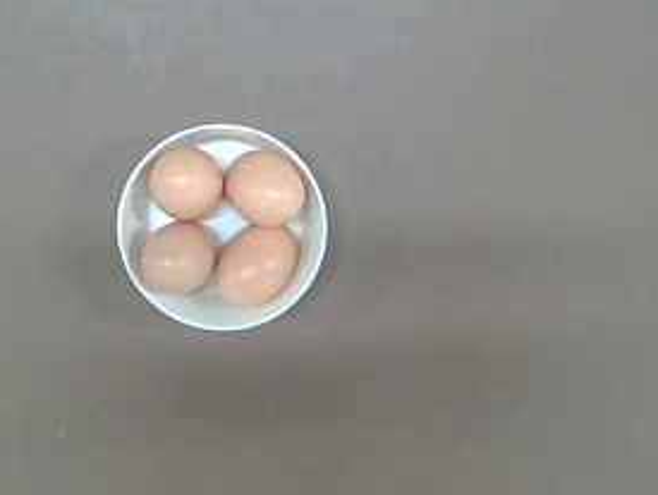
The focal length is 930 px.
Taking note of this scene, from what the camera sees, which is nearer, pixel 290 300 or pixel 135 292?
pixel 290 300

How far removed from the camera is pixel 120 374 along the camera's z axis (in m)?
0.584

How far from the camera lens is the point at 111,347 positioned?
1.902ft

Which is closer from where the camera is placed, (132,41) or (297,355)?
(132,41)

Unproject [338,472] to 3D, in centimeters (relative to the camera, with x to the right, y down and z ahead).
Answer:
(0.5, 14.5, 60.5)

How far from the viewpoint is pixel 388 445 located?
603mm

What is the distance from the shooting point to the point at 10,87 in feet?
1.787

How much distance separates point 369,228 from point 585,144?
0.140 metres

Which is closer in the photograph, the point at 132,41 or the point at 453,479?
the point at 132,41

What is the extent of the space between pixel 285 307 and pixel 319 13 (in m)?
0.175

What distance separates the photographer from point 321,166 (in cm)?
56.5

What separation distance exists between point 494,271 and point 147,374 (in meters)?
0.227

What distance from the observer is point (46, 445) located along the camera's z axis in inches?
23.22

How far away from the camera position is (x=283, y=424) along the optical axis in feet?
1.956

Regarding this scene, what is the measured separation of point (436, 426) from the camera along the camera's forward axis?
0.602 m

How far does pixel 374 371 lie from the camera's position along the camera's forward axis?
0.592 m

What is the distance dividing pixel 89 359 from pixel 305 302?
0.463 feet

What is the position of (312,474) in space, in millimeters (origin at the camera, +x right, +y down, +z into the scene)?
(-12, 146, 604)

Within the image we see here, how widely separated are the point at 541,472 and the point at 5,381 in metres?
0.348

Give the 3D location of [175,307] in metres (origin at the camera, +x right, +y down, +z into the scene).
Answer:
(-0.089, 0.035, 0.536)

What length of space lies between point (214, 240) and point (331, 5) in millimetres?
156
